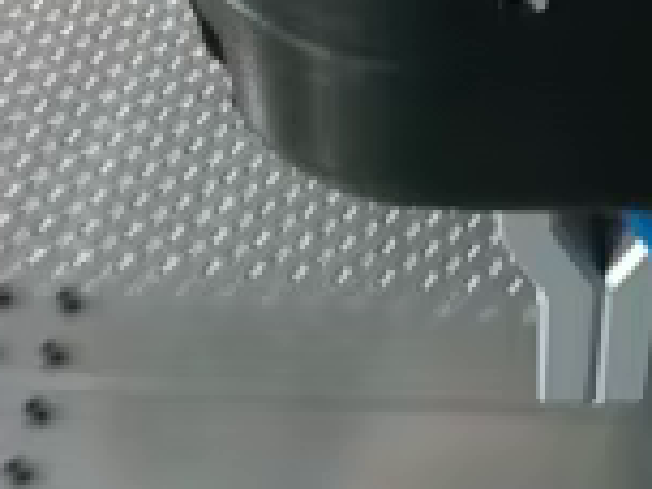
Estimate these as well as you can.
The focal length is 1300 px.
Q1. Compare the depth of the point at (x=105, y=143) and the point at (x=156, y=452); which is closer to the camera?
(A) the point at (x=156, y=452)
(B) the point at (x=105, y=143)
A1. A

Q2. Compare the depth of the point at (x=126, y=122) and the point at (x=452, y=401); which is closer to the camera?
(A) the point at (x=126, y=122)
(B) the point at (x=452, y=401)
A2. B

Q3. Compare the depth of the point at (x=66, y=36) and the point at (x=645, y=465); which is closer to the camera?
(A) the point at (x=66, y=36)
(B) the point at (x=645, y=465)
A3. B

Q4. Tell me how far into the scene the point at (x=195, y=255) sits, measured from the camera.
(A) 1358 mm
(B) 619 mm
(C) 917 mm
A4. B

